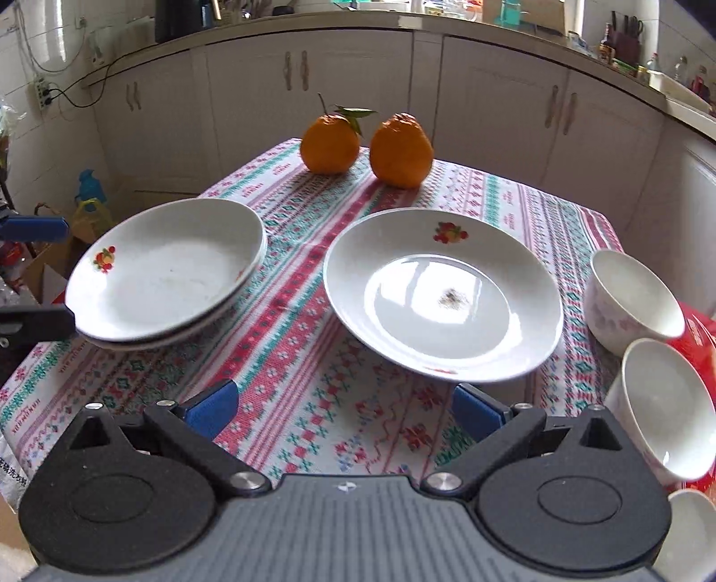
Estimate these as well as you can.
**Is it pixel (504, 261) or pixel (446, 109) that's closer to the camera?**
Pixel (504, 261).

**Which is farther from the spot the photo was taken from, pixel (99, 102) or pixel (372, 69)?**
Pixel (99, 102).

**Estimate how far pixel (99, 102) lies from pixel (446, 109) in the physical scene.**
1.647 m.

